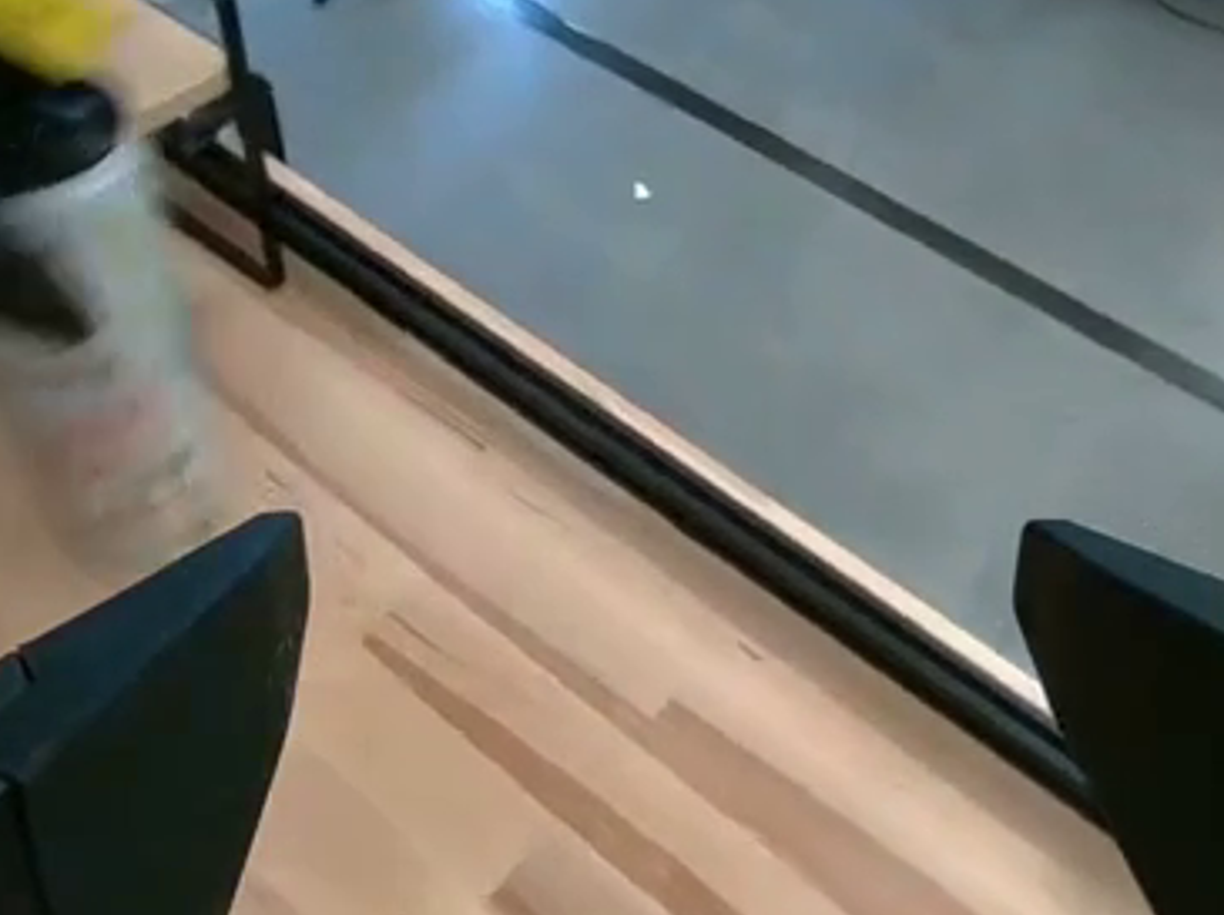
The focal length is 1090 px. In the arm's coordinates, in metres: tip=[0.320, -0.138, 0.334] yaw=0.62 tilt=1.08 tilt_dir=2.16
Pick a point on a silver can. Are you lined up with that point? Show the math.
Silver can: pixel (115, 390)
Spot straight below the gripper: below the picture
Offset right in the picture ≈ -0.132 m
Offset up in the picture ≈ 0.134 m
Picture right, in the arm's axes = (cos(yaw), sin(yaw)) = (cos(0.62), sin(0.62)) = (0.814, 0.581)
Picture up, in the arm's axes = (-sin(yaw), cos(yaw)) = (-0.581, 0.814)
Move = offset right * picture right + offset up * picture up = -0.132 * (0.814, 0.581) + 0.134 * (-0.581, 0.814) = (-0.185, 0.032) m
New position = tip + move = (0.320, -0.138) + (-0.185, 0.032) = (0.135, -0.106) m
Length of the move = sqrt((-0.185)^2 + 0.032^2) = 0.188 m
Lined up (within 0.02 m)? 0.188 >= 0.02, so no
